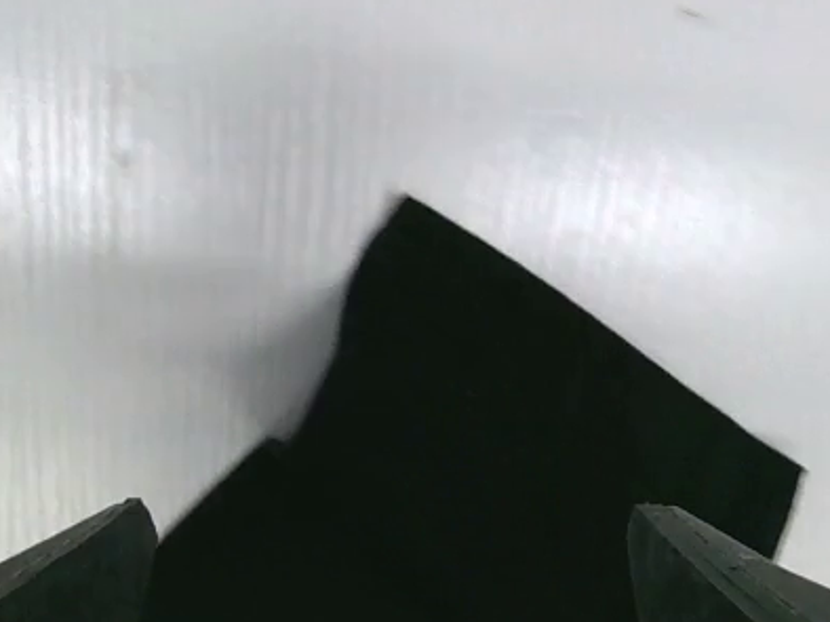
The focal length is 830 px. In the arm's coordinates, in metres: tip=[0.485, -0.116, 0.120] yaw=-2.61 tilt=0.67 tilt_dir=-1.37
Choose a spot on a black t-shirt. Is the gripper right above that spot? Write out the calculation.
Black t-shirt: at (489, 456)
Where the gripper would land: (329, 414)
Error right in the image ≈ 0.047 m
Error up in the image ≈ -0.016 m
Image right, in the arm's axes = (cos(yaw), sin(yaw)) = (cos(-2.61), sin(-2.61)) = (-0.862, -0.507)
Image up, in the arm's axes = (-sin(yaw), cos(yaw)) = (0.507, -0.862)
Move = error right × image right + error up × image up = 0.047 × (-0.862, -0.507) + (-0.016) × (0.507, -0.862) = (-0.049, -0.010) m
Goal = tip + move = (0.485, -0.116) + (-0.049, -0.010) = (0.436, -0.126) m
Length of the move = √((-0.049)² + (-0.010)²) = 0.050 m
Lined up (within 0.02 m)? 0.050 ≥ 0.02, so no
